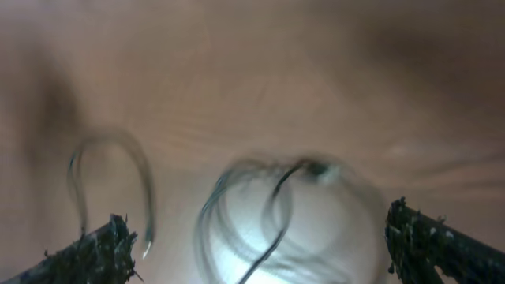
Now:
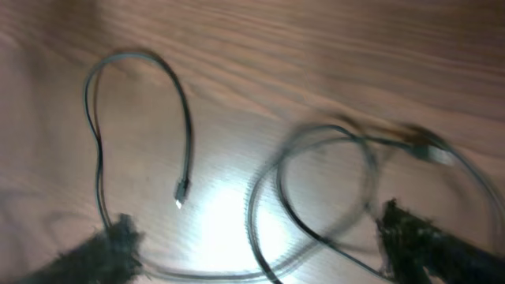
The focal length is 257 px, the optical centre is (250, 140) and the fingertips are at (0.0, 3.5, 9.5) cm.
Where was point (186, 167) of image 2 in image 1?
[150, 220]
